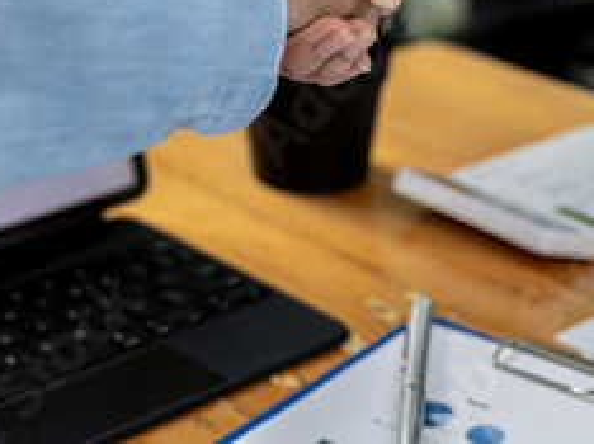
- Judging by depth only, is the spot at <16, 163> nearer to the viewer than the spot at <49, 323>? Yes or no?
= Yes.
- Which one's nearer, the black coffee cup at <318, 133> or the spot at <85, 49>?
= spot at <85, 49>
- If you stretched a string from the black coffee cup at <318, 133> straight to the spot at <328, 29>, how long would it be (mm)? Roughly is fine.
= 200
